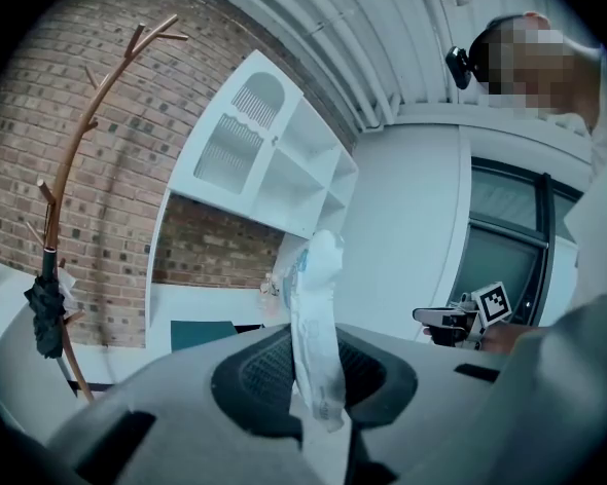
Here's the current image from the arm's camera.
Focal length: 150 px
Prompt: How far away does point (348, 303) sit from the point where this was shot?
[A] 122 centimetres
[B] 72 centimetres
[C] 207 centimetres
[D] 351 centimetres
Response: [A] 122 centimetres

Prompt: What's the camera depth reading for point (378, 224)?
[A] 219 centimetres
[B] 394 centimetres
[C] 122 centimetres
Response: [C] 122 centimetres

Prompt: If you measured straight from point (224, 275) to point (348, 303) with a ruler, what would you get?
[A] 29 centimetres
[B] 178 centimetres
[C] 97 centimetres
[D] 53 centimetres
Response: [C] 97 centimetres

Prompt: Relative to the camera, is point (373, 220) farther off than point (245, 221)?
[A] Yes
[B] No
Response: [A] Yes

